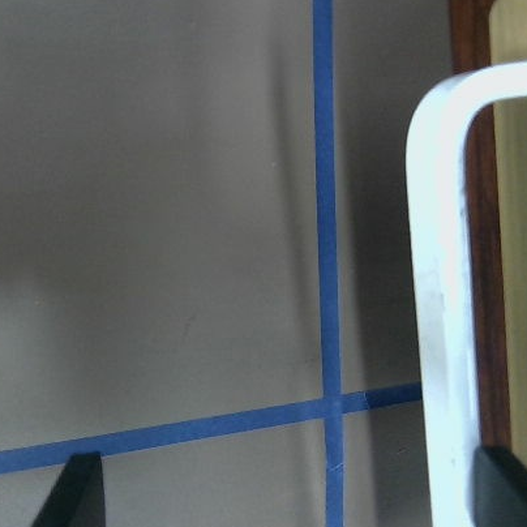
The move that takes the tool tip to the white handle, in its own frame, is 3 centimetres right, 9 centimetres up and 2 centimetres back.
